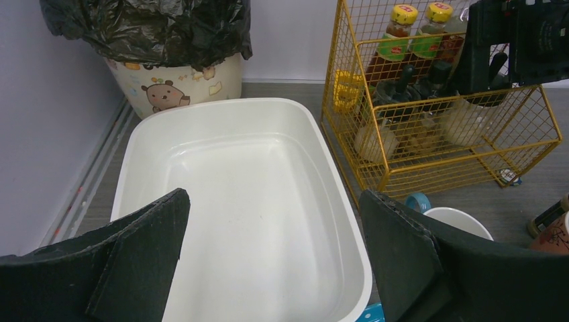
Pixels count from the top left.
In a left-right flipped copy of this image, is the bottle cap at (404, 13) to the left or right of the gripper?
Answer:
Left
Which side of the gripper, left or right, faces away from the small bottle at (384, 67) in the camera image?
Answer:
Left
